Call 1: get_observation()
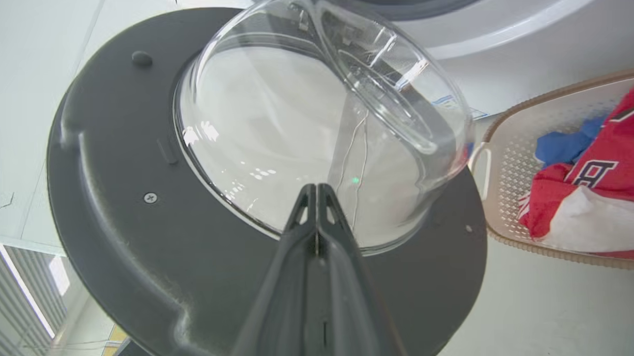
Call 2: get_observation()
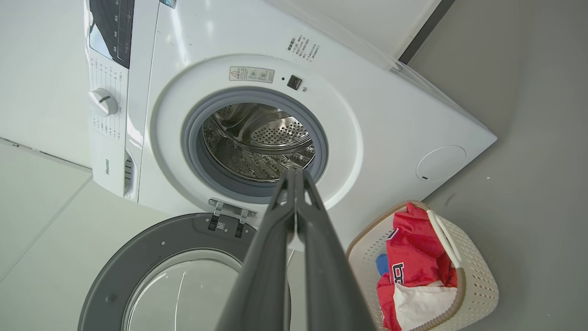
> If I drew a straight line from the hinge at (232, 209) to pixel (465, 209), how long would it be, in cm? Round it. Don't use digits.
Sixty centimetres.
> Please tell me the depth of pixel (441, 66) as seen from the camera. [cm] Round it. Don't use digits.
Seventy-six centimetres.
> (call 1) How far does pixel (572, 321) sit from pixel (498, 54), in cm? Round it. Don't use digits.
Forty-five centimetres.
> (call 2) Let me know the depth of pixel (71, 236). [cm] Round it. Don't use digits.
Ninety-three centimetres.
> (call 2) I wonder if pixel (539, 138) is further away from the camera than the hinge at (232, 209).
No.
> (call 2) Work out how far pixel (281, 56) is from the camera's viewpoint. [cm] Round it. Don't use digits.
Thirty-eight centimetres.
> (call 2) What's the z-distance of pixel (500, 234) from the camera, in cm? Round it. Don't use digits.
Forty-five centimetres.
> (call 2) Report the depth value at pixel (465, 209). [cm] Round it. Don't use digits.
Fifty-three centimetres.
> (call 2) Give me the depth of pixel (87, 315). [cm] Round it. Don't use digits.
Forty-five centimetres.
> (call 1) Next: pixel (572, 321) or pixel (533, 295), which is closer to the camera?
Pixel (572, 321).
